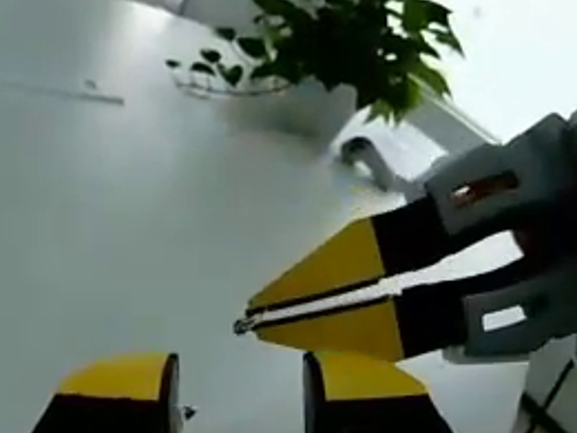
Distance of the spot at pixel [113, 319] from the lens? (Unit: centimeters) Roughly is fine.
27 cm.
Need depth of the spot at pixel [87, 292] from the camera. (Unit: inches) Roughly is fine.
11 in.
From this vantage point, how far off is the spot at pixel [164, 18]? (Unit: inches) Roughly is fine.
43 in.
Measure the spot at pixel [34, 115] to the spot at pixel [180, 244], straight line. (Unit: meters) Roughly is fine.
0.20 m.
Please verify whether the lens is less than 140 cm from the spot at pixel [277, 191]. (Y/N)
Y.
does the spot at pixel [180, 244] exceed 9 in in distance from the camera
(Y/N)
Y.
